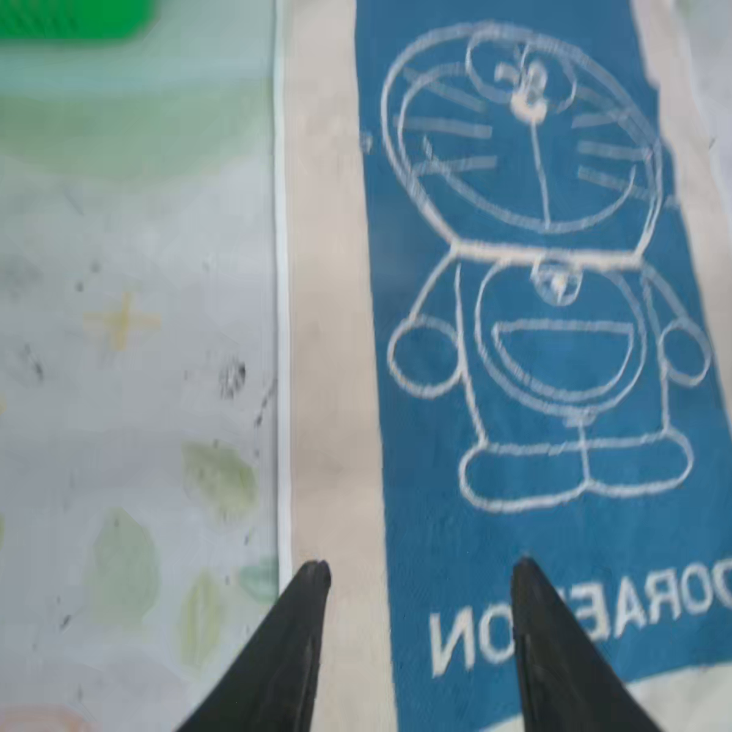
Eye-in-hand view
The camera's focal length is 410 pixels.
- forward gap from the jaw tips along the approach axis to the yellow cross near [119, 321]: 13.2 centimetres.
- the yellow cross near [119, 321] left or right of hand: Left.
